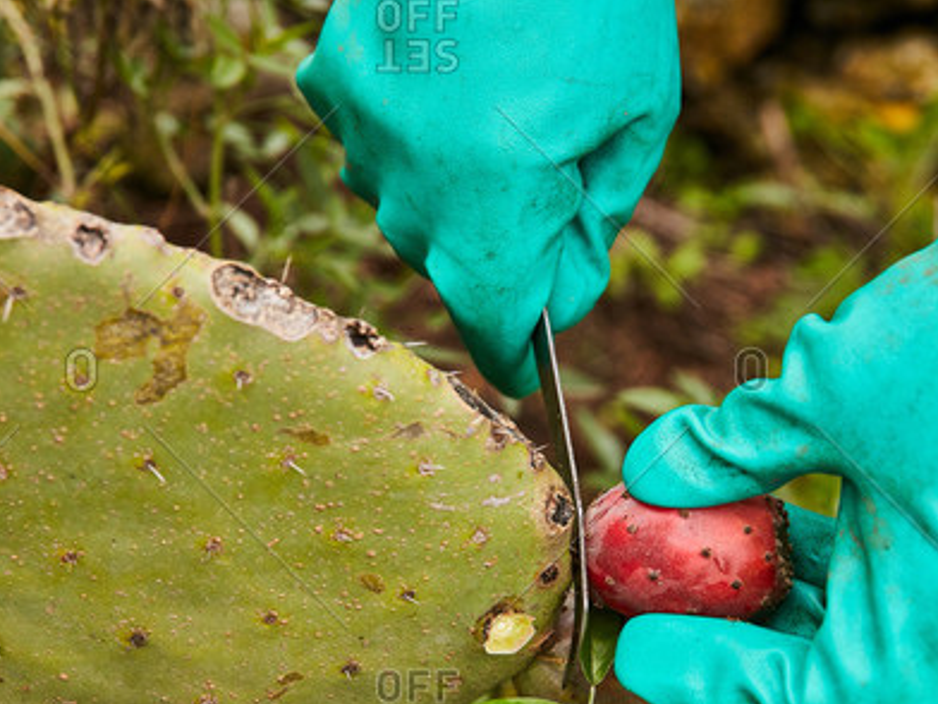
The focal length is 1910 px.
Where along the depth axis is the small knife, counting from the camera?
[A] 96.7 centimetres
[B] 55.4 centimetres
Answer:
B
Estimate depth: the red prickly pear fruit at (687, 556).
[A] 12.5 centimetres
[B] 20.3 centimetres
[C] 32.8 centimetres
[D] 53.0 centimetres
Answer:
D
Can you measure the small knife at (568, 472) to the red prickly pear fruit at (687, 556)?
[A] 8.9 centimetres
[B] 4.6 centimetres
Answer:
B
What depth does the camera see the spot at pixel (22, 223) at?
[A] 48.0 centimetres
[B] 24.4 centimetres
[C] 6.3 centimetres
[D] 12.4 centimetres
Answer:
A
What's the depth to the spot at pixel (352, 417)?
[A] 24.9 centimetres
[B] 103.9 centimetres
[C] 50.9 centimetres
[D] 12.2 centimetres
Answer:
C
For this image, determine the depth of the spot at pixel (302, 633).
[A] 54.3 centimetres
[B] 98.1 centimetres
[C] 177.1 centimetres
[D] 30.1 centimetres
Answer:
A
